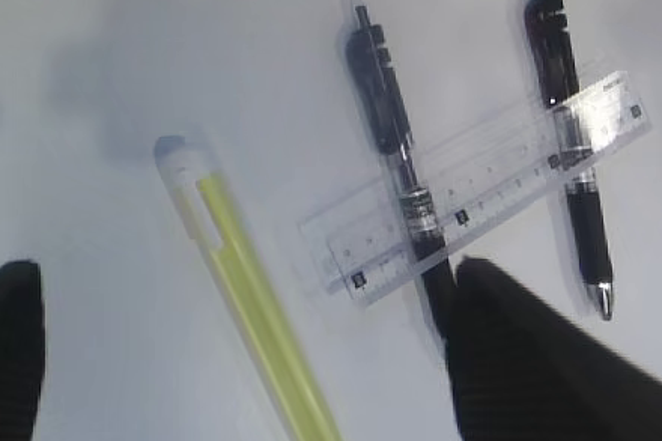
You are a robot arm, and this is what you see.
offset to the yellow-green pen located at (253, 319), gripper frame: Right: 0.4 cm, down: 8.5 cm, forward: 11.4 cm.
